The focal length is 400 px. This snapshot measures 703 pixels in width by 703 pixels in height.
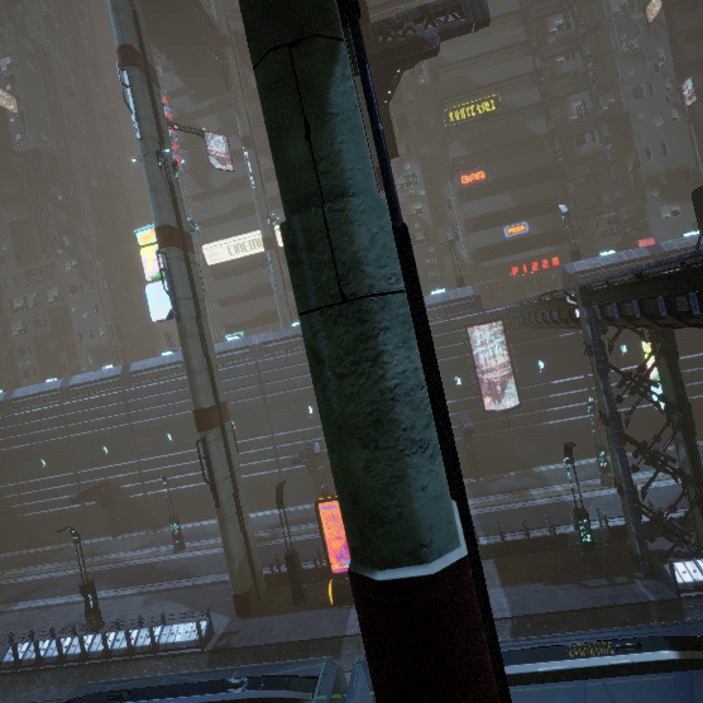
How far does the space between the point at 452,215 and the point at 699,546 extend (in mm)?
33890

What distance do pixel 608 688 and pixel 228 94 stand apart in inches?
2094

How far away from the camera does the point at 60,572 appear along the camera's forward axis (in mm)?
30493

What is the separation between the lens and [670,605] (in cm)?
1508

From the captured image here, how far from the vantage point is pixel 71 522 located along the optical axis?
36299 mm

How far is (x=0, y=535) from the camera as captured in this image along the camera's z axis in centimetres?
3753

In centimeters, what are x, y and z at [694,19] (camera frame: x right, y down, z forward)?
(3411, -3299, 3820)

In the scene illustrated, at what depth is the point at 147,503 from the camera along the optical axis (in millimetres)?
35042

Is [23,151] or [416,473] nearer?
[416,473]

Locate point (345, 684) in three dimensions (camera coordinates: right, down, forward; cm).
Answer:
(-18, 1209, 1523)

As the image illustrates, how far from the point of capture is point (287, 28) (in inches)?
103

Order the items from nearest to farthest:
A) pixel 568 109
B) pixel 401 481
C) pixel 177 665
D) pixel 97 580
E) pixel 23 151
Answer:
1. pixel 401 481
2. pixel 177 665
3. pixel 97 580
4. pixel 568 109
5. pixel 23 151

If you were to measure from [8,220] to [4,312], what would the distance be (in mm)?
11787

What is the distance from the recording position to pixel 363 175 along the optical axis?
2673mm

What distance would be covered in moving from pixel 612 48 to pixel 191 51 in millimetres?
40402

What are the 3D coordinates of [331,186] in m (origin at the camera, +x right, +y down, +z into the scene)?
(-0.13, -1.09, 2.63)

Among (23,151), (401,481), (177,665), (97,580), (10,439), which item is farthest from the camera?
(23,151)

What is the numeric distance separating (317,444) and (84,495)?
64.9 ft

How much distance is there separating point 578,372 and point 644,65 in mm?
33288

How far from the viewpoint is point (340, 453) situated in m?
2.74

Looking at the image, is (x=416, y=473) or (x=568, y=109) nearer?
(x=416, y=473)

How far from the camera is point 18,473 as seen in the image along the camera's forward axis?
3690 centimetres

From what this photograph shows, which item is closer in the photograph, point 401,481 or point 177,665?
point 401,481
